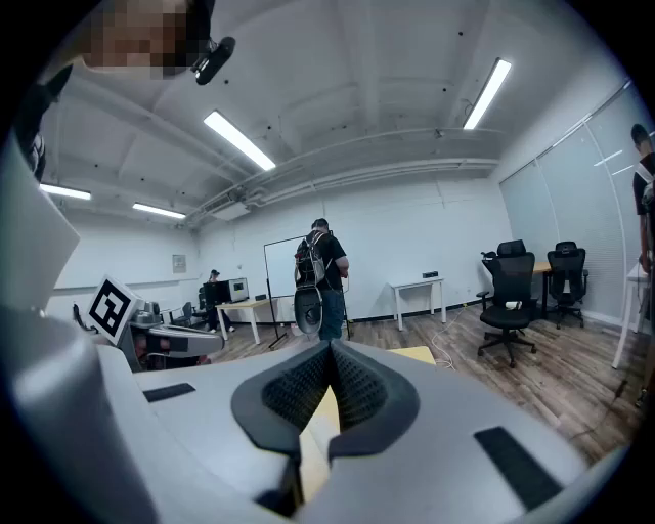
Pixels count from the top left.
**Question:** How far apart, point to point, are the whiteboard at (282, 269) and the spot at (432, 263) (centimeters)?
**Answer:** It comes to 300.9 centimeters.

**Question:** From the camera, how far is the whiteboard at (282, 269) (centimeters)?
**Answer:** 266.5 centimeters.

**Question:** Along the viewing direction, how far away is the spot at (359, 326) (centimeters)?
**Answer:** 300.5 centimeters from the camera.

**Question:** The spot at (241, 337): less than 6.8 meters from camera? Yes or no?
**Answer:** yes

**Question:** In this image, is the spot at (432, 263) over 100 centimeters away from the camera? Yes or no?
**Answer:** yes

